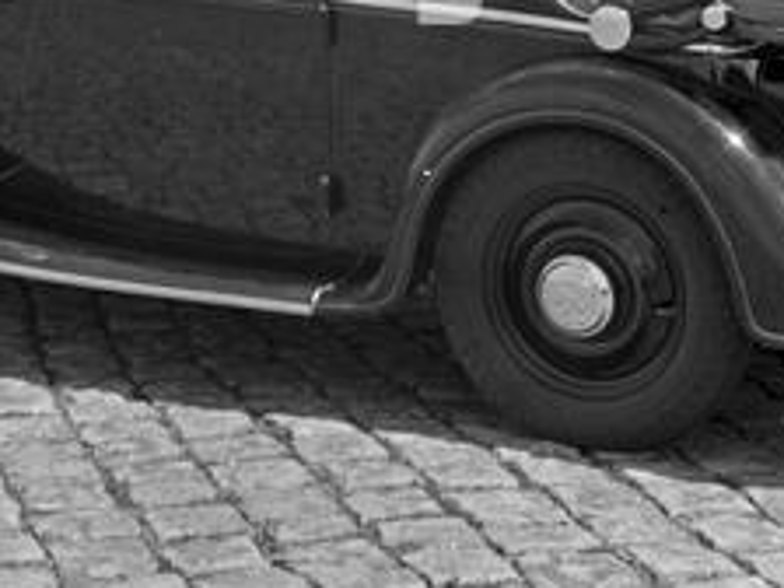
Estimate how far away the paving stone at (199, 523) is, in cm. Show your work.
Edge pixels: (151, 524), (245, 523)
Physical size ≈ 17.9 cm
Size in the image = √((245 - 151)² + (524 - 523)²) = 94 px
Focal length ≈ 2190 px
Distance = focal length · physical size / size in the image = 2190 · 17.9 / 94 = 417.0 cm
